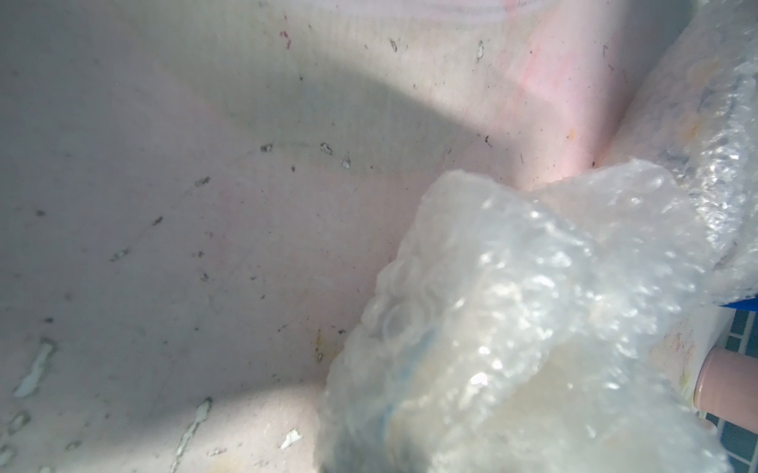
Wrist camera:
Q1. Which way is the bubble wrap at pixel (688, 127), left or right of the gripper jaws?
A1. right

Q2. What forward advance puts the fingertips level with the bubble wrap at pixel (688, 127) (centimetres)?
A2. 9.2 centimetres

